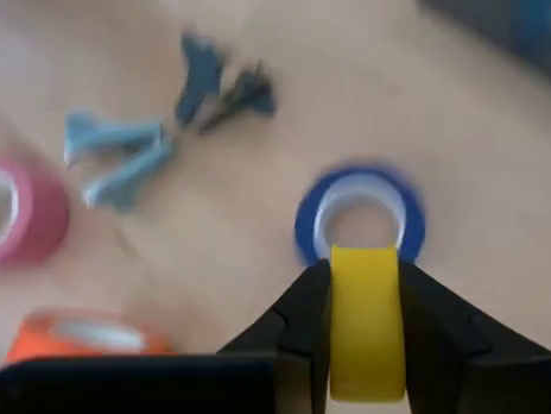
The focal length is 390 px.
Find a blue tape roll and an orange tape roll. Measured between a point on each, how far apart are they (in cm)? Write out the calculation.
Blue tape roll: at (371, 182), depth ≈ 18.5 cm
Orange tape roll: at (59, 332), depth ≈ 15.9 cm
Offset across the image ≈ 14.7 cm
Depth offset = 18.5 - 15.9 = 2.6 cm
Straight-line distance = √(offset across the image² + depth offset²) = √(14.7² + 2.6²) = 14.9 cm
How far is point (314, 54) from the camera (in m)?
0.23
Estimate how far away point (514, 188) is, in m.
0.20
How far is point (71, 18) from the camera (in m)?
0.26
